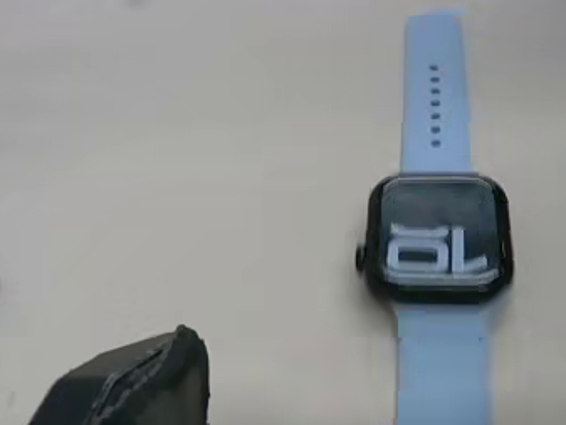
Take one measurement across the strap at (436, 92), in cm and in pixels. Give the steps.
Actual size ≈ 2.1 cm
Edges: (405, 92), (467, 92)
Size in pixels = 467 - 405 = 62 px
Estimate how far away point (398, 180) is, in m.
0.173
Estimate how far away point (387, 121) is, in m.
0.209
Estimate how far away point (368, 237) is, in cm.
16.3
